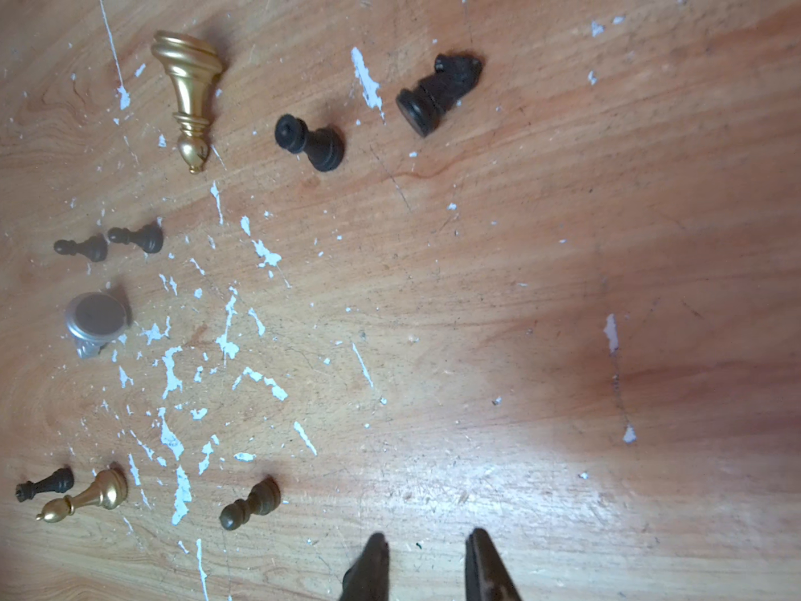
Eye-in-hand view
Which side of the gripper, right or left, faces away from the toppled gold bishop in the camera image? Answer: right
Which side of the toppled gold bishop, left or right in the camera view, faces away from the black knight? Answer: left
